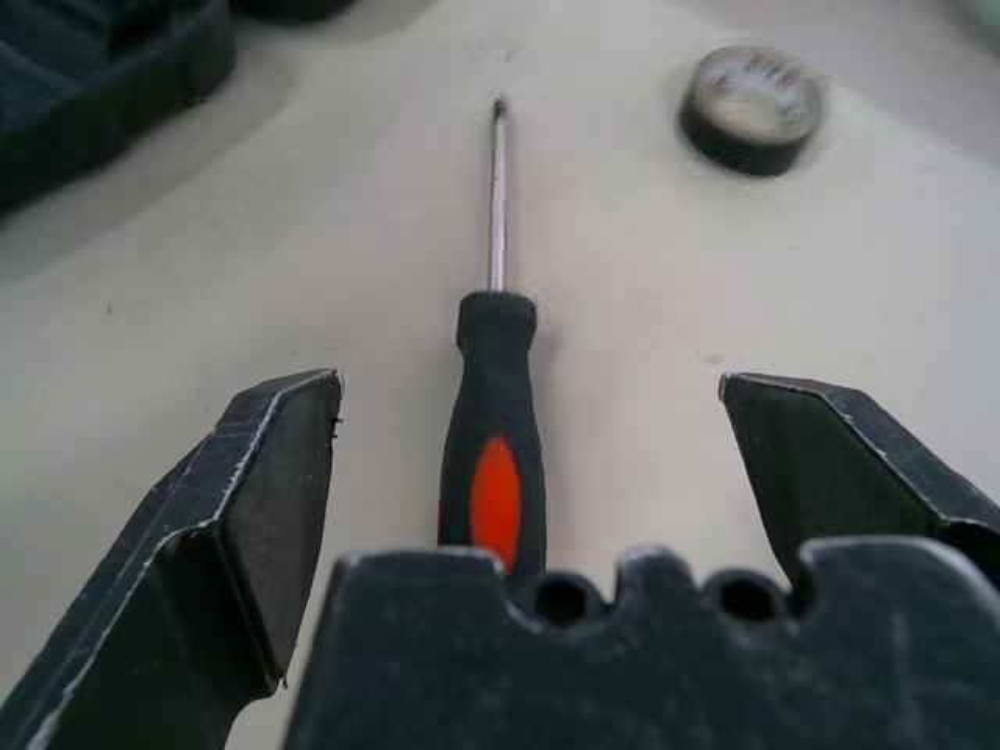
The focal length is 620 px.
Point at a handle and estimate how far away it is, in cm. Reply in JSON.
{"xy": [499, 453], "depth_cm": 14.3}
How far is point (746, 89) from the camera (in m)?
0.238
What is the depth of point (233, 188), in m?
0.193
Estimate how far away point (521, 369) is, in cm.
15.9
